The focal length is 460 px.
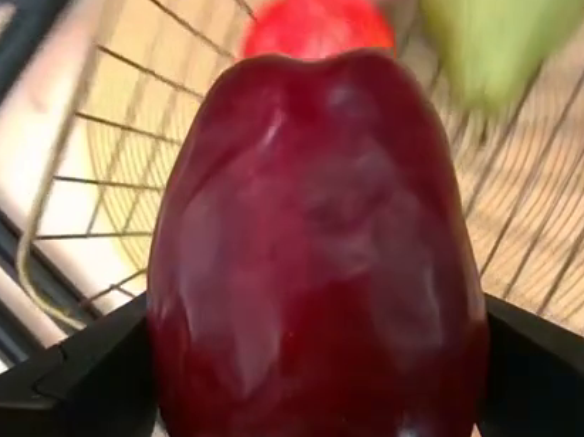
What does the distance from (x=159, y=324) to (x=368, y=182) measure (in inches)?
1.66

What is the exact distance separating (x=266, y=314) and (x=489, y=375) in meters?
0.046

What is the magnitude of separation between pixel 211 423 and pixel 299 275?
0.028m

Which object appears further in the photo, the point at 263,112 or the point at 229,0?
the point at 229,0

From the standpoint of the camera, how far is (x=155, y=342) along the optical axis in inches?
3.09

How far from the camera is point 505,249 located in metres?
0.282

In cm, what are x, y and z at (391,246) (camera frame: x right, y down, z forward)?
(1.5, 0.4, 7.2)

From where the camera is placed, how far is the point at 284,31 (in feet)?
0.750

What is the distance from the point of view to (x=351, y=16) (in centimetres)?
22.7

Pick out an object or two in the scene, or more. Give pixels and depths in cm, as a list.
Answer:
- dark red apple [317, 258]: 7.0 cm

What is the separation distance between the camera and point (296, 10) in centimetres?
22.8

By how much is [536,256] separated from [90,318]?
0.298 meters

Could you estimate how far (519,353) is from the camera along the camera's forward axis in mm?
79

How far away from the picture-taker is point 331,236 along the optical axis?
0.233 ft

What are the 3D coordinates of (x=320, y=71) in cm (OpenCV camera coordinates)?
(0.5, -2.4, 7.7)

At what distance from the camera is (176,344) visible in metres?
0.074

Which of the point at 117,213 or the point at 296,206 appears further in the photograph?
the point at 117,213
